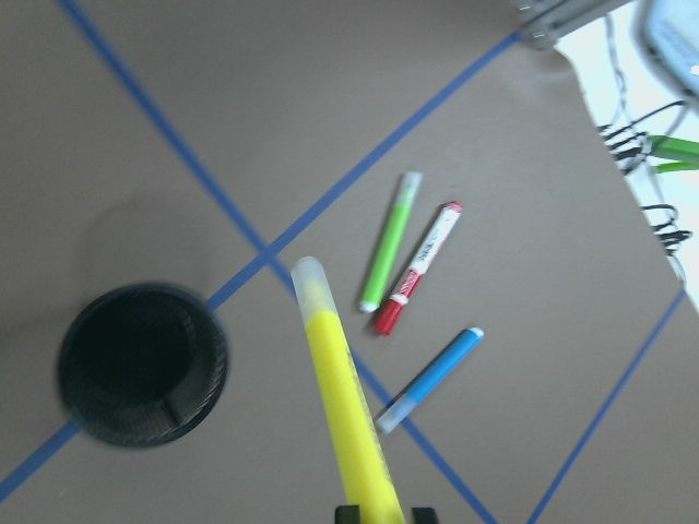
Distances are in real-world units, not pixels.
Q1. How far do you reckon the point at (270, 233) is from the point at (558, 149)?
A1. Looks like 16.9 inches.

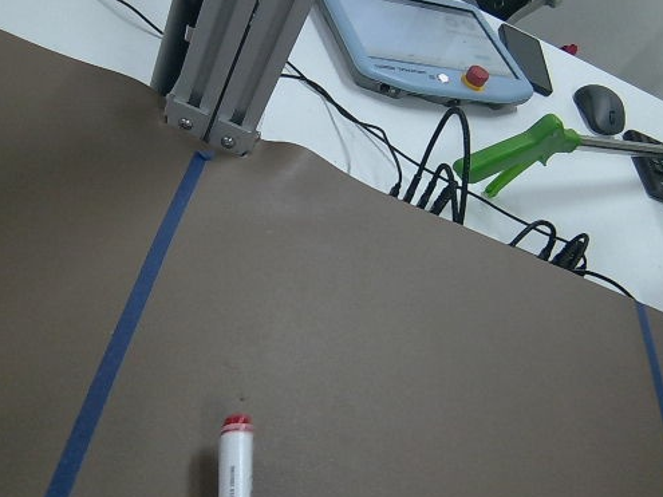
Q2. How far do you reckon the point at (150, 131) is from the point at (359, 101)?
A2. Looks like 15.0 inches.

